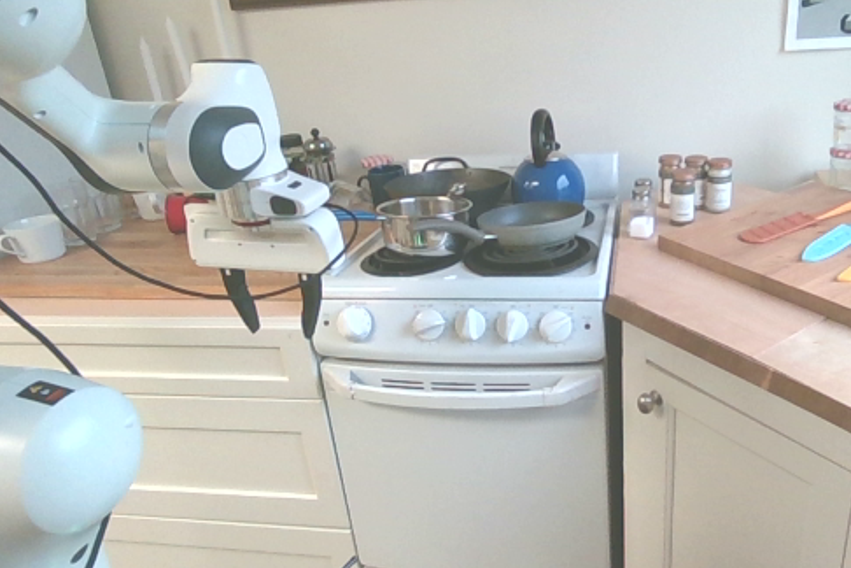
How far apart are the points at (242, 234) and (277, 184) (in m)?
0.089
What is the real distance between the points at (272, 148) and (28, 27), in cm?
32.3
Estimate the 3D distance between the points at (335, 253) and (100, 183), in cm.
25.4
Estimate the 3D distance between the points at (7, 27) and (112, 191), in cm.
28.4
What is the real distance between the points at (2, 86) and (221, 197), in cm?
26.5
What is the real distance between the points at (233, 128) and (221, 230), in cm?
19.5
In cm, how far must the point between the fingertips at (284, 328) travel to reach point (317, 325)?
4.9
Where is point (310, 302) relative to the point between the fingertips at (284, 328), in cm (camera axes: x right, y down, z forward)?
4.8, -3.7, -4.4
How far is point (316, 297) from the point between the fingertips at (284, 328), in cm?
7.6
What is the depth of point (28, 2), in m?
0.472
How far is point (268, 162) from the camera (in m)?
0.795
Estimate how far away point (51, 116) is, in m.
0.633
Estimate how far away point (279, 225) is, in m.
0.814
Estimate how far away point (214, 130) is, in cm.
68.3
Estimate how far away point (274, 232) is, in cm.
83.3
